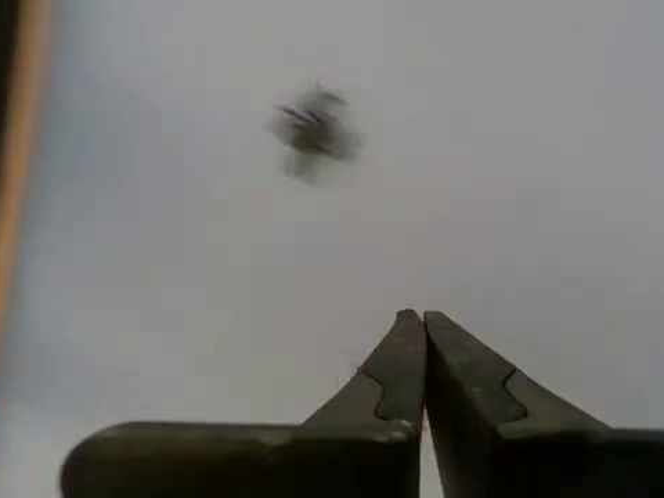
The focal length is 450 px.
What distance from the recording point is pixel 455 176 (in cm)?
15.8

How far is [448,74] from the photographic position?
0.511ft

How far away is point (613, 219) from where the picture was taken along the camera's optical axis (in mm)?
142

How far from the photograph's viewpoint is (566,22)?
14.2cm

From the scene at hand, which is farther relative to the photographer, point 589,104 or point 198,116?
point 198,116

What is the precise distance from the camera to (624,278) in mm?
142

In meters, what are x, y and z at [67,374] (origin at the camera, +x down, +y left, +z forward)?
(0.061, 0.127, 0.224)

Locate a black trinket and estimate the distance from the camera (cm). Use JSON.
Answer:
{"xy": [316, 127], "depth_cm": 17.3}

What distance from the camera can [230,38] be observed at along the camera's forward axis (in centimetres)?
18.2

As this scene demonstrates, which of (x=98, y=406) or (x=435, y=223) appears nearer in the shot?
(x=435, y=223)

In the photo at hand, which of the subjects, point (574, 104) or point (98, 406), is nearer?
point (574, 104)

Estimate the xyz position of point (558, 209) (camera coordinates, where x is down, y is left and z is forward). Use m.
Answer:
(-0.013, -0.077, 0.147)

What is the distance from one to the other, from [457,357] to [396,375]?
0.51 inches

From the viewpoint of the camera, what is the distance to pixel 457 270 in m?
0.160

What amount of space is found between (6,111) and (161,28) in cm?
8.4

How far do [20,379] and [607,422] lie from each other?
26.6cm

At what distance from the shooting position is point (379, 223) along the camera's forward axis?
0.168 m

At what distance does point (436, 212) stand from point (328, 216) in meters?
0.041
